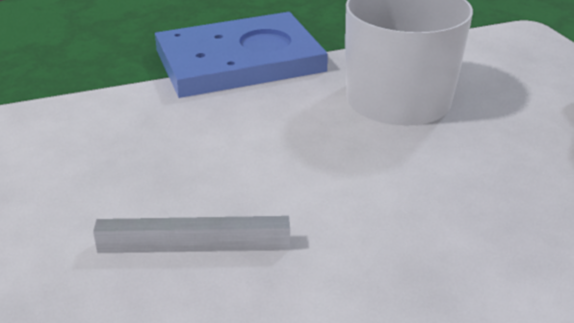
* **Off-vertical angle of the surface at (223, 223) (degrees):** 90
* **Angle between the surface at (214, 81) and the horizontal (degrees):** 90
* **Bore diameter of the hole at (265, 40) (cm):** 3.5
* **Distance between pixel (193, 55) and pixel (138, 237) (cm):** 16.7
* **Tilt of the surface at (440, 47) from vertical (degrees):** 2
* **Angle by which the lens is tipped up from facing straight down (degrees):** 54
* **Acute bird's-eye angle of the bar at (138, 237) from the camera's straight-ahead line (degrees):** 86
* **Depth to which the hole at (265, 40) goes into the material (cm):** 0.4
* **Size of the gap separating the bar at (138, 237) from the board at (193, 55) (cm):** 12.7
